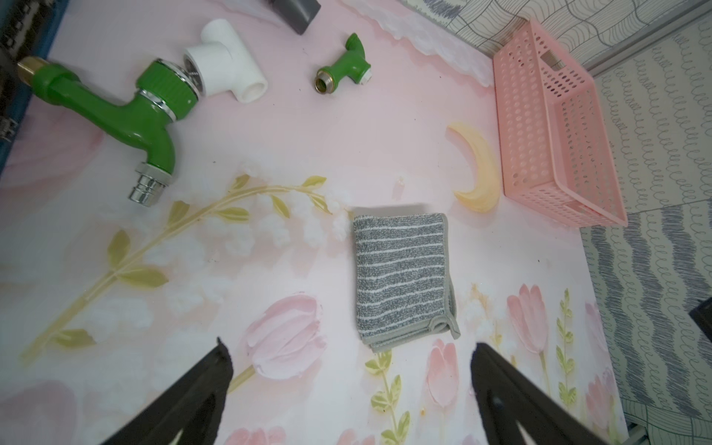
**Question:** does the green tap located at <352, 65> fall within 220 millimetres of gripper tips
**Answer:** No.

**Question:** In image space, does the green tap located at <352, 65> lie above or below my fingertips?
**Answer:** Above.

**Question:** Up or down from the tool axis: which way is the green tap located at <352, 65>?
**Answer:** Up.

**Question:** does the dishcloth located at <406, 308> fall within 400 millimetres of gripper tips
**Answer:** Yes.

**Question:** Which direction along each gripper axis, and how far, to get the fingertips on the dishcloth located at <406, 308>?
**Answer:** Right by 62 millimetres, down by 127 millimetres, forward by 147 millimetres.

